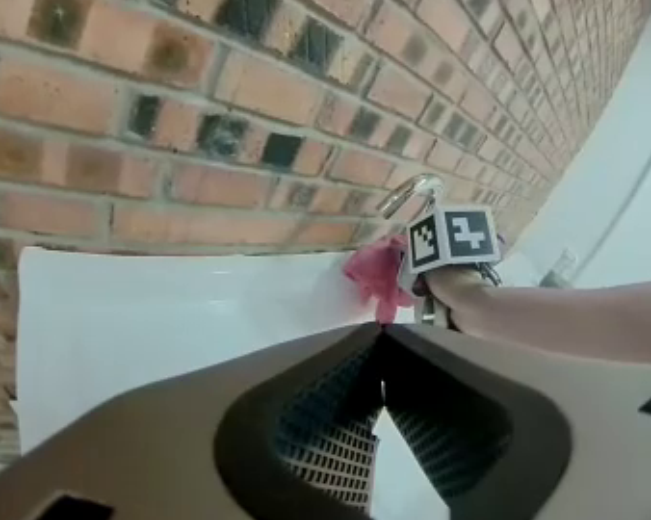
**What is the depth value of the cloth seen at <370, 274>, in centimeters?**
49.3 centimeters

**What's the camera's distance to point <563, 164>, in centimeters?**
108.3 centimeters

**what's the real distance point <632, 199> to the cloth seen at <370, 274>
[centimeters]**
155.1 centimeters

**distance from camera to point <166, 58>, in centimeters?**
19.8 centimeters

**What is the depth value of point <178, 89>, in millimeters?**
222 millimeters

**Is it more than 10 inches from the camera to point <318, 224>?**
Yes

